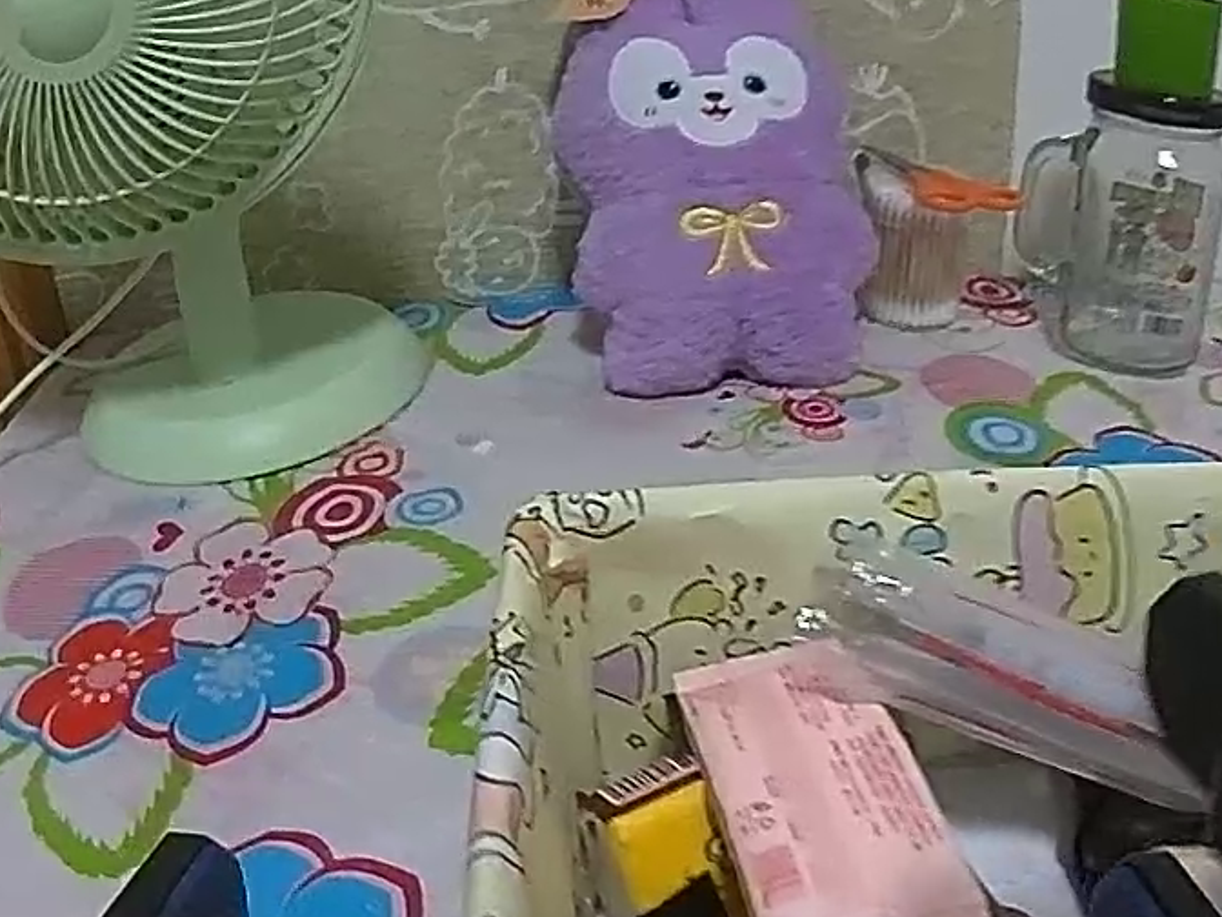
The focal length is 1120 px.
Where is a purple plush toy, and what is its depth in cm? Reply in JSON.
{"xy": [719, 177], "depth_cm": 47.1}
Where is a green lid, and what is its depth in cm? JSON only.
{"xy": [1171, 44], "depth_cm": 43.3}
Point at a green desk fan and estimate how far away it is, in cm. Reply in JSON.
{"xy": [88, 50], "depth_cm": 31.1}
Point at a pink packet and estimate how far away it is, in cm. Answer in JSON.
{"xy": [842, 843], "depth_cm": 19.6}
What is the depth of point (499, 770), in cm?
17.9
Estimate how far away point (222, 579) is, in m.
0.395
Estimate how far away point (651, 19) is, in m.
0.491
